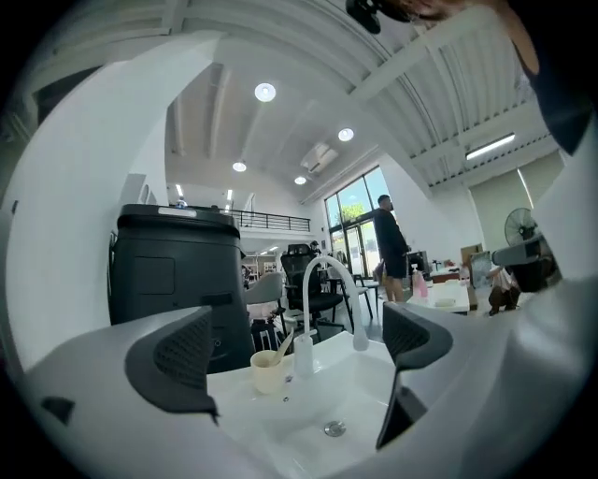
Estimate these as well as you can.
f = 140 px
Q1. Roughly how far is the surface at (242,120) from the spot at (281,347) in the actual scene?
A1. 6.01 m.

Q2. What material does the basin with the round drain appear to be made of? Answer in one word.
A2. Ceramic

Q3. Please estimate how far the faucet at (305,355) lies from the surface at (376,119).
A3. 2.24 m.

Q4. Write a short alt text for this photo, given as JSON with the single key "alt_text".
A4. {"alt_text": "Fisheye view over a white sink in a bright, high-ceilinged workspace, with a man standing near tall windows."}

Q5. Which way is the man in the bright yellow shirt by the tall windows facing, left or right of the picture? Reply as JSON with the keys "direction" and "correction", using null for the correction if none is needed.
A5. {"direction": "right", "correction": "The man by the windows is wearing dark clothing, not a bright yellow shirt."}

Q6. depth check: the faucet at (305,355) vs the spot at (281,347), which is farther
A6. The faucet.

